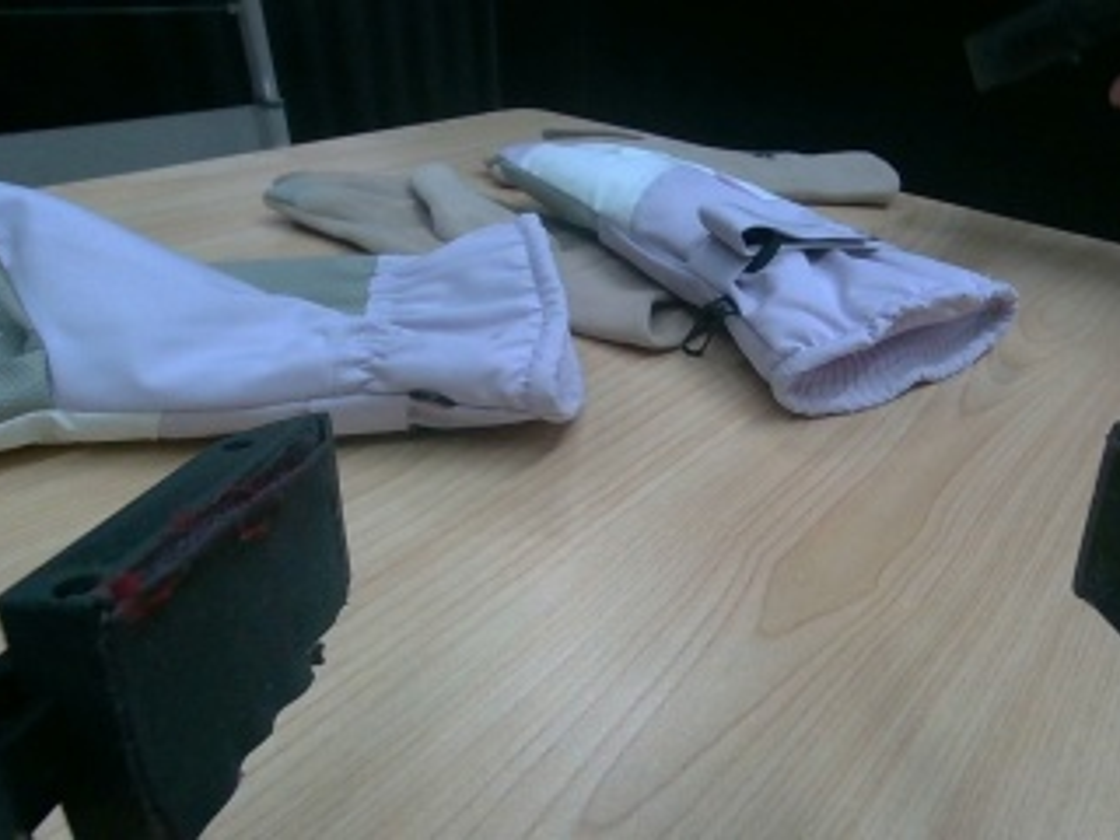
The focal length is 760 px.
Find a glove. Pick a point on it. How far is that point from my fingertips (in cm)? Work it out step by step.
Where the fingertips would meet: pixel (705, 471), depth ≈ 11.4 cm
Glove: pixel (859, 320), depth ≈ 24.4 cm
Forward = object depth − fingertip depth = 24.4 − 11.4 = 13.0 cm
Right of the fingertips ≈ 6.0 cm
Down from the fingertips ≈ -4.0 cm
Distance = √(forward² + right² + down²) = √(13.0² + 6.0² + (-4.0)²) = 14.9 cm
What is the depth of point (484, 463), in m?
0.22
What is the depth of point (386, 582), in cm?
18.0
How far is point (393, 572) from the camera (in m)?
0.18
